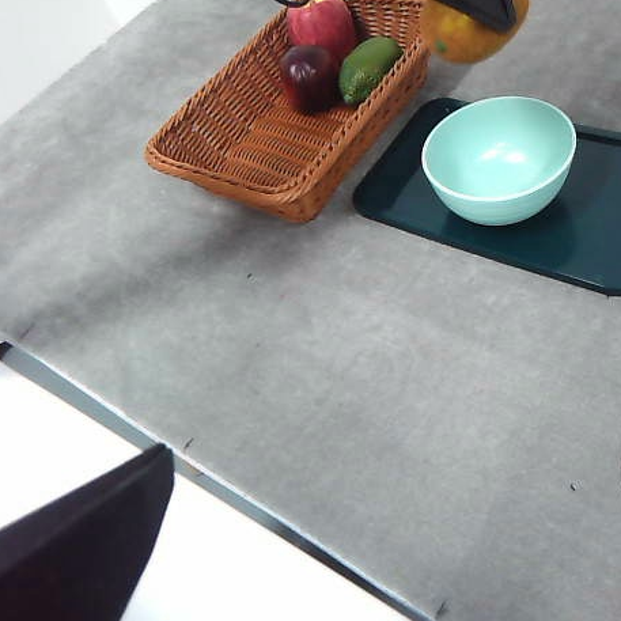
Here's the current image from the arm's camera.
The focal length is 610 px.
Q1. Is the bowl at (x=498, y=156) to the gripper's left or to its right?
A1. right

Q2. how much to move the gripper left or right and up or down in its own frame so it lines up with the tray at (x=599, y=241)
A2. 15.7 centimetres right, 4.8 centimetres down

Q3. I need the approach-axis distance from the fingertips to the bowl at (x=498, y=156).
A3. ~43.8 centimetres

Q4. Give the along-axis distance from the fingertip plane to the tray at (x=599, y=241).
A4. ~36.4 centimetres

